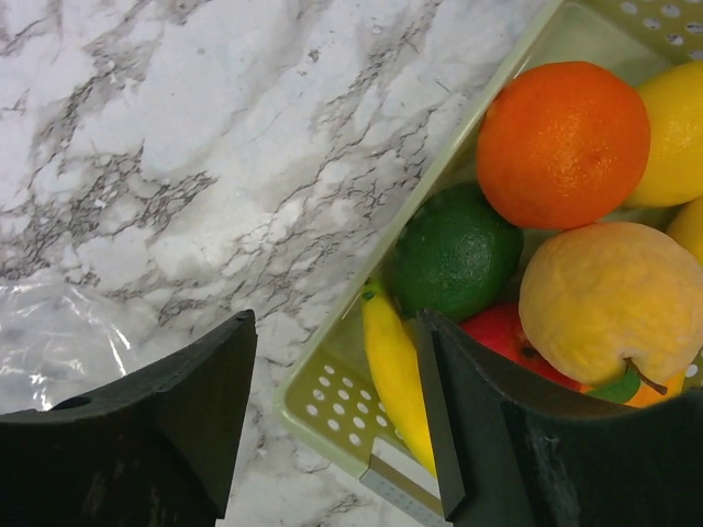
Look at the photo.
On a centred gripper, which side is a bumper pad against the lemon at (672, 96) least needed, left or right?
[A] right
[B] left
[B]
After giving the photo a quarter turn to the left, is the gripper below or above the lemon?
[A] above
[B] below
[B]
